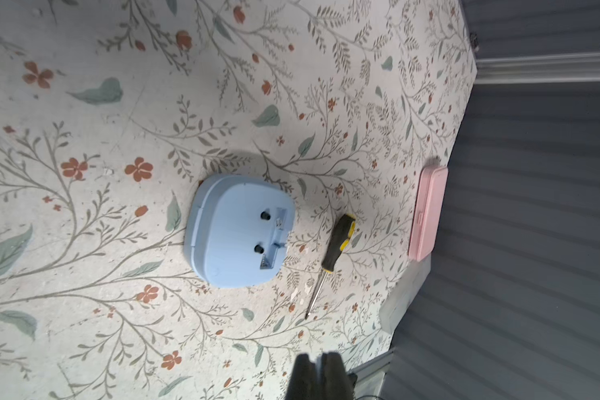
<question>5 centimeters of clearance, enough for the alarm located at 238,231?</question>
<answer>No</answer>
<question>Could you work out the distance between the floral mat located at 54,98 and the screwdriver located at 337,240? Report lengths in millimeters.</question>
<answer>Around 302 millimeters, point to point.</answer>
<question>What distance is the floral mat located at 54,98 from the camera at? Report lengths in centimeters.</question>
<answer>I'd say 15 centimeters.</answer>
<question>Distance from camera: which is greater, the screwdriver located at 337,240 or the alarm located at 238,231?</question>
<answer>The screwdriver is the farther one.</answer>
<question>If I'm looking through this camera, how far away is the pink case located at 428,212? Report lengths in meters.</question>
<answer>About 0.58 meters from the camera.</answer>
